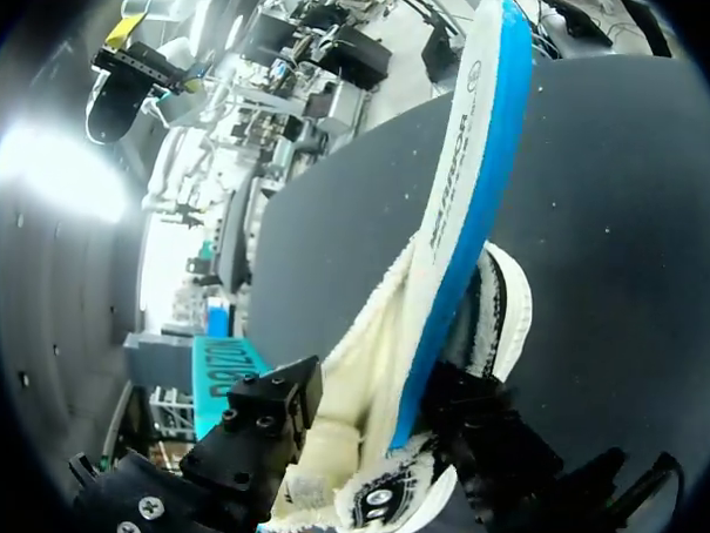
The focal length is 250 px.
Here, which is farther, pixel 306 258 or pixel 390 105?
pixel 390 105

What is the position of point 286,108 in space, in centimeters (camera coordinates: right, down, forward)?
(-58.2, -130.6, 170.5)

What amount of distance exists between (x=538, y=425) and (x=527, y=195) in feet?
0.44

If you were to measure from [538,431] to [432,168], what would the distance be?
0.659ft

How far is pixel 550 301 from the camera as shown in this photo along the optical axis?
10.0 centimetres

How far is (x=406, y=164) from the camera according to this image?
0.689 ft

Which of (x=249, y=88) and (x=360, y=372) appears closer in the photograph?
(x=360, y=372)

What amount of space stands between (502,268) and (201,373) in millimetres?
449

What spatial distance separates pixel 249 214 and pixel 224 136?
2620 millimetres

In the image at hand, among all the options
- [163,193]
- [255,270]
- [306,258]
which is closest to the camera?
[306,258]

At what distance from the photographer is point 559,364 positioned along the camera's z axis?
88 mm

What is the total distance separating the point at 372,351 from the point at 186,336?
74.29 inches

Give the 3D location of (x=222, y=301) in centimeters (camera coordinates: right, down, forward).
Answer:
(-87.0, 22.0, 145.1)

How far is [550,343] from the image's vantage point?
95mm

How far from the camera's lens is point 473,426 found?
0.06 m

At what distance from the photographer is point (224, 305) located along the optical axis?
1347 millimetres

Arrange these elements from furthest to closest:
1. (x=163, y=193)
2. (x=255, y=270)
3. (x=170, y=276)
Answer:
(x=170, y=276)
(x=163, y=193)
(x=255, y=270)

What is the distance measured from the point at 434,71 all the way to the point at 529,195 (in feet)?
2.99

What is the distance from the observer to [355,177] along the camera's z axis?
28.0cm

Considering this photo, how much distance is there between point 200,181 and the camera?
96.12 inches

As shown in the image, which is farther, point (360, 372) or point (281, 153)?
point (281, 153)

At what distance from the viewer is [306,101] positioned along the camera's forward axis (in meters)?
1.56

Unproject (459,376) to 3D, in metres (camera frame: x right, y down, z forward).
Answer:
(0.042, 0.044, 0.087)
